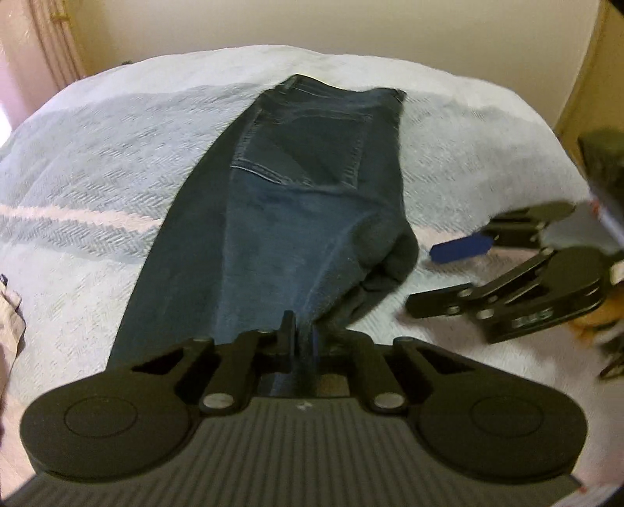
**Question:** Is pixel 394,79 set back farther from the camera than pixel 140,470?
(A) No (B) Yes
**Answer:** B

**Question:** Is pixel 311,66 set back farther from the camera than pixel 186,232?
(A) Yes (B) No
**Answer:** A

**Question:** Is pixel 397,66 set back farther from the camera than pixel 380,360?
(A) Yes (B) No
**Answer:** A

**Question:** Give the depth of pixel 429,326 relative to the camera.
(A) 0.387 m (B) 0.689 m (C) 1.228 m (D) 0.217 m
**Answer:** D

